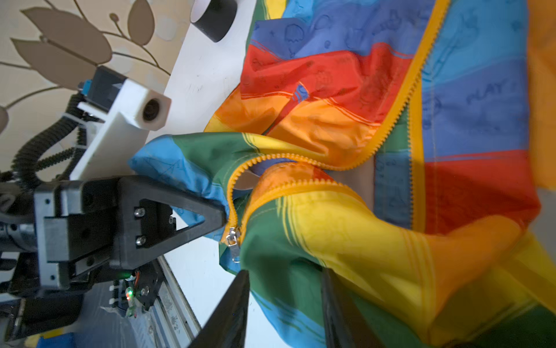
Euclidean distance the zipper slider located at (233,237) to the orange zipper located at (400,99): 17.1 cm
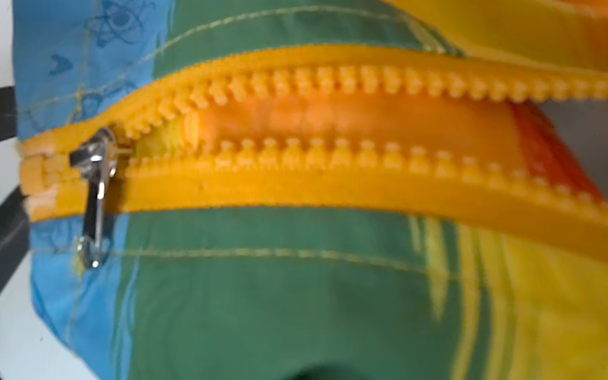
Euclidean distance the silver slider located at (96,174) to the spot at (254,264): 3.0 cm
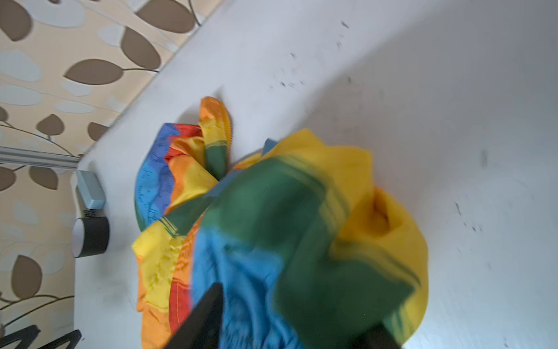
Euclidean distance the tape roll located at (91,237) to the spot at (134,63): 38.8 cm
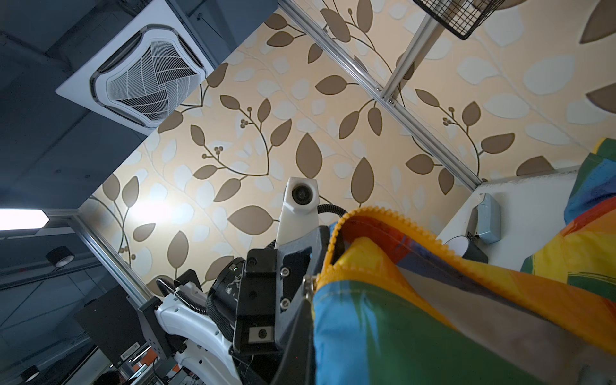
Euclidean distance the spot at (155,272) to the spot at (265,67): 77.7 cm
